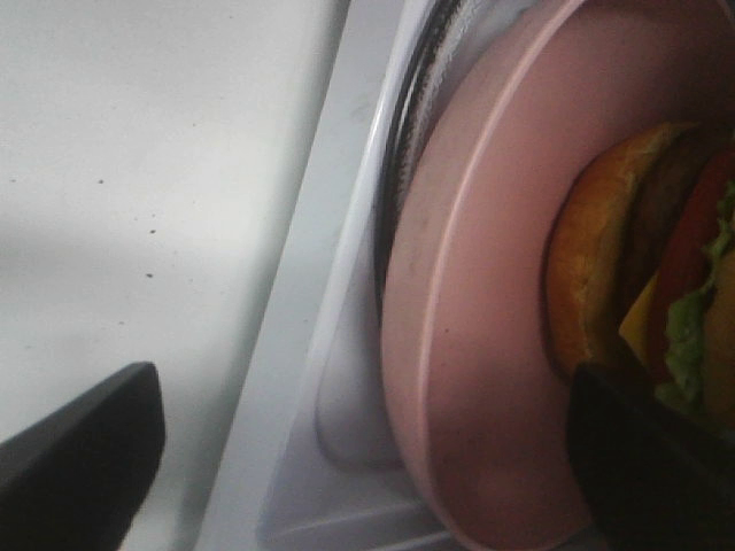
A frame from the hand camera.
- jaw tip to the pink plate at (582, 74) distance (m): 0.138
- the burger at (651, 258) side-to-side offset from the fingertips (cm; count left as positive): -9.6
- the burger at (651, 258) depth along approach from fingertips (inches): 3.0
